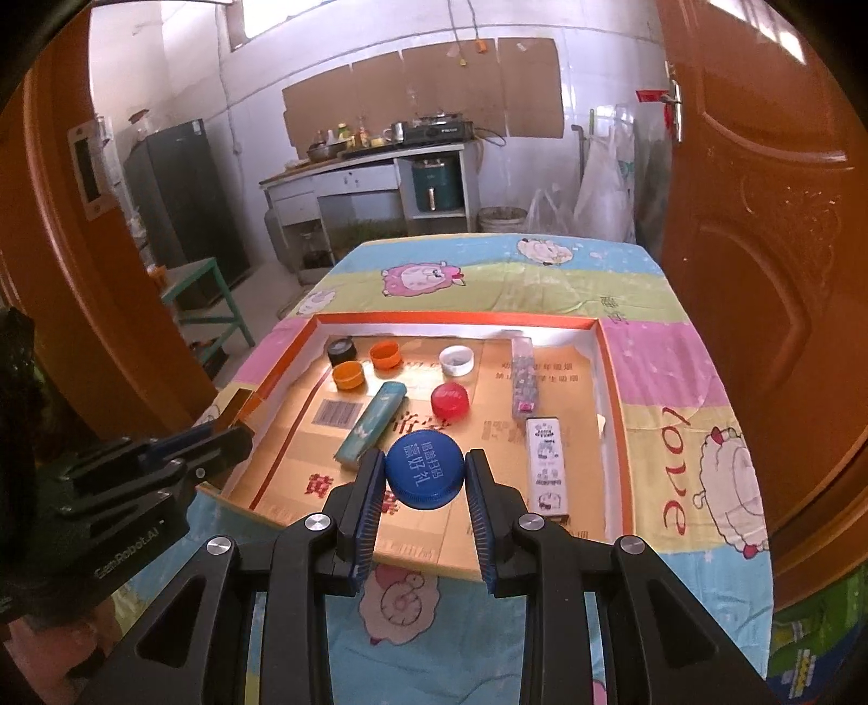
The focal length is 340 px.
If I tell someone to run a cable straight from the camera to one object, which needs less cable, the blue cap at pixel (x=423, y=463) or the teal lighter at pixel (x=387, y=400)?
Answer:
the blue cap
In a depth visualization where nearer surfaces are drawn brighter, which would appear darker, the blue cap at pixel (x=423, y=463) or the teal lighter at pixel (x=387, y=400)?
Answer:
the teal lighter
